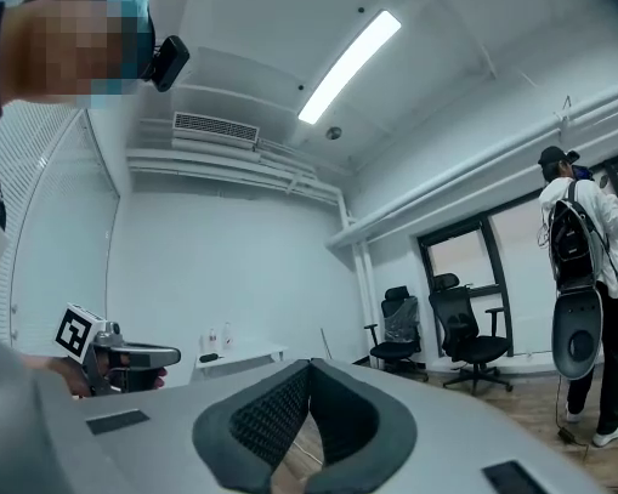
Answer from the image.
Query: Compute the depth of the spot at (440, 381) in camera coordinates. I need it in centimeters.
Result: Close to 152.2 cm.
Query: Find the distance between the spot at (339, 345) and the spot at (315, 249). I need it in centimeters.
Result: Best guess: 159.9 cm.
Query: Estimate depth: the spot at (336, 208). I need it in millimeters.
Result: Maybe 3654 mm.
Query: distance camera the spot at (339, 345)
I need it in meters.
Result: I'd say 2.609 m.
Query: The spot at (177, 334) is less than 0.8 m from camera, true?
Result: No.
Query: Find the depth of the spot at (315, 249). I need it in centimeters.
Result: 298.8 cm or so.
